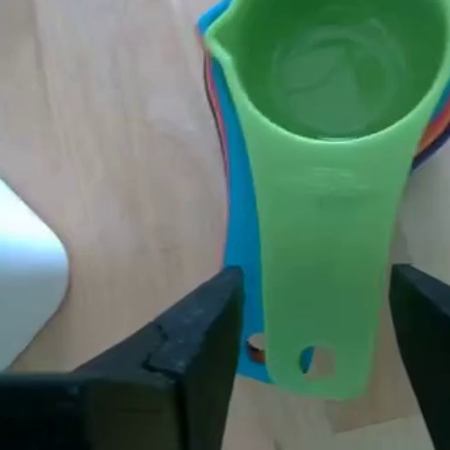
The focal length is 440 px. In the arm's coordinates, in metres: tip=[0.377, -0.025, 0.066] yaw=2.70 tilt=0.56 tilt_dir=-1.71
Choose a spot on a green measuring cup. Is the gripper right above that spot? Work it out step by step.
Green measuring cup: at (332, 38)
Spot straight below the gripper: (317, 281)
Gap right in the picture: about 0.005 m
Gap up in the picture: about 0.071 m
Picture right, in the arm's axes = (cos(yaw), sin(yaw)) = (cos(2.70), sin(2.70)) = (-0.904, 0.427)
Picture up, in the arm's axes = (-sin(yaw), cos(yaw)) = (-0.427, -0.904)
Move = gap right * picture right + gap up * picture up = 0.005 * (-0.904, 0.427) + 0.071 * (-0.427, -0.904) = (-0.035, -0.062) m
Goal = tip + move = (0.377, -0.025) + (-0.035, -0.062) = (0.342, -0.087) m
Length of the move = sqrt((-0.035)^2 + (-0.062)^2) = 0.071 m
Lined up (within 0.02 m)? 0.071 >= 0.02, so no
